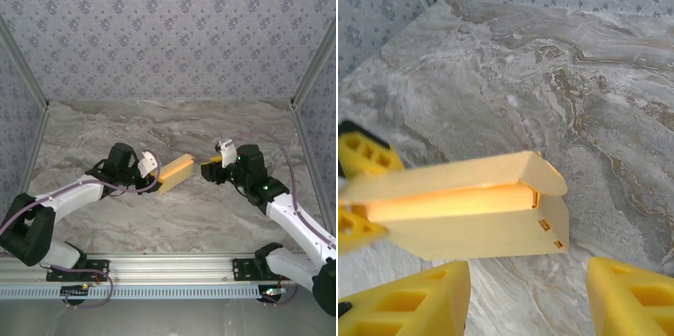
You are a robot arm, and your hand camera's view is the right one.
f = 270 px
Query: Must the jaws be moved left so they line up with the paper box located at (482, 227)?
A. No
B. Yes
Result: B
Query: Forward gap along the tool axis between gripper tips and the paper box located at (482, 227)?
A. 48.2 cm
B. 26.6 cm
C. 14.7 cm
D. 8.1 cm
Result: D
